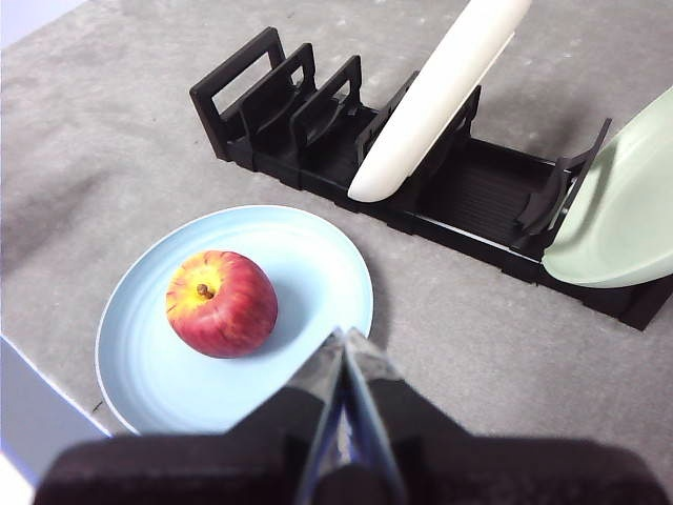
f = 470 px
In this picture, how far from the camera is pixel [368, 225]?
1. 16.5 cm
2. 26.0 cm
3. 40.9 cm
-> 3
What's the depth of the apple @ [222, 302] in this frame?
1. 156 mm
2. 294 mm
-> 2
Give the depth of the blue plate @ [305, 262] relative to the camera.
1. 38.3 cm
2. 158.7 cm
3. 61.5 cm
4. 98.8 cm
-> 1
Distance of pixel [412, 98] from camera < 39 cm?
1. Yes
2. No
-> 1
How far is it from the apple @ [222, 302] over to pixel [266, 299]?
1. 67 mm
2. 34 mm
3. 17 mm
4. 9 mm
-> 2
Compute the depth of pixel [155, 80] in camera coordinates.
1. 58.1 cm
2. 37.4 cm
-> 1
